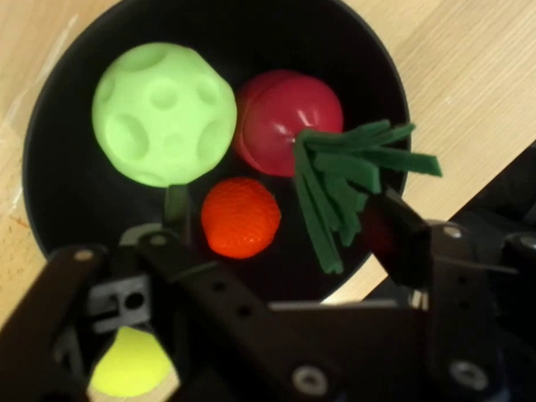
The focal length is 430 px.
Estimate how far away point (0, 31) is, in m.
0.204
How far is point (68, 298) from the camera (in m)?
0.093
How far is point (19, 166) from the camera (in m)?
0.233
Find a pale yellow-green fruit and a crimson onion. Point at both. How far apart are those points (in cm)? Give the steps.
Pale yellow-green fruit: at (165, 115), depth ≈ 17.0 cm
Crimson onion: at (290, 118), depth ≈ 18.7 cm
Difference in the image plane ≈ 5.3 cm
Depth difference = 18.7 - 17.0 = 1.7 cm
Total distance = √(difference in the image plane² + depth difference²) = √(5.3² + 1.7²) = 5.6 cm
